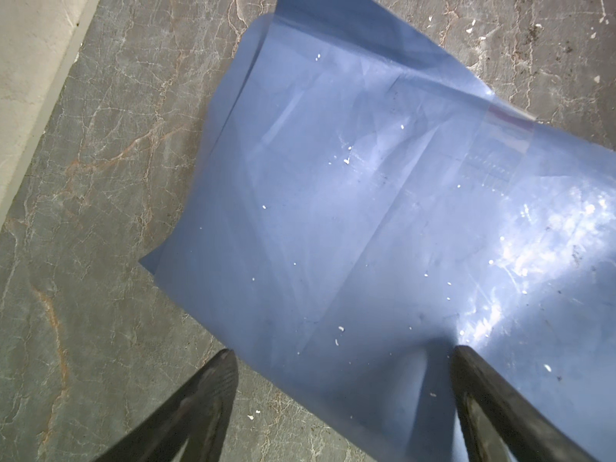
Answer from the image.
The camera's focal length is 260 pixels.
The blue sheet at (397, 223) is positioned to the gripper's right.
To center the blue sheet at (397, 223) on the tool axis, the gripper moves 21 mm to the right and 40 mm up.
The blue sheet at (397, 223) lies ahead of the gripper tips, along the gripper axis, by 31 mm.
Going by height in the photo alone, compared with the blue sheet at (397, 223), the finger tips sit lower.
